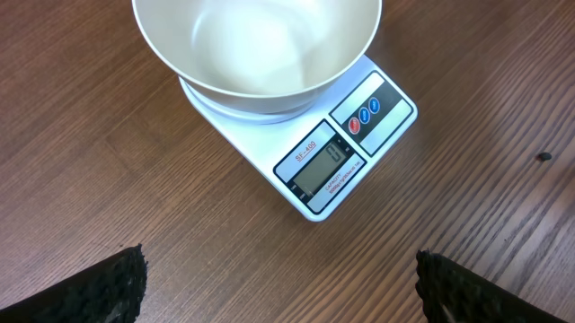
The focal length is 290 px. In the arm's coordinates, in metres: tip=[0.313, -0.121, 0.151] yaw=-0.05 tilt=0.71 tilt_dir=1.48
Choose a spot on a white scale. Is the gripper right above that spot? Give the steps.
White scale: pixel (346, 157)
Spot straight below the gripper: (279, 247)
Gap right in the picture ≈ 0.058 m
Gap up in the picture ≈ 0.079 m
Picture right, in the arm's axes = (cos(yaw), sin(yaw)) = (cos(-0.05), sin(-0.05)) = (0.999, -0.050)
Picture up, in the arm's axes = (-sin(yaw), cos(yaw)) = (0.050, 0.999)
Move = gap right × picture right + gap up × picture up = 0.058 × (0.999, -0.050) + 0.079 × (0.050, 0.999) = (0.062, 0.076) m
New position = tip + move = (0.313, -0.121) + (0.062, 0.076) = (0.375, -0.045) m
Distance to move = √(0.062² + 0.076²) = 0.098 m
Lined up (within 0.02 m)? 0.098 ≥ 0.02, so no
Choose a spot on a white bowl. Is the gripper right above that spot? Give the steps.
White bowl: pixel (256, 45)
Spot straight below the gripper: (279, 247)
Gap right in the picture ≈ -0.024 m
Gap up in the picture ≈ 0.172 m
Picture right, in the arm's axes = (cos(yaw), sin(yaw)) = (cos(-0.05), sin(-0.05)) = (0.999, -0.050)
Picture up, in the arm's axes = (-sin(yaw), cos(yaw)) = (0.050, 0.999)
Move = gap right × picture right + gap up × picture up = -0.024 × (0.999, -0.050) + 0.172 × (0.050, 0.999) = (-0.015, 0.173) m
New position = tip + move = (0.313, -0.121) + (-0.015, 0.173) = (0.298, 0.052) m
Distance to move = √((-0.015)² + 0.173²) = 0.174 m
Lined up (within 0.02 m)? 0.174 ≥ 0.02, so no
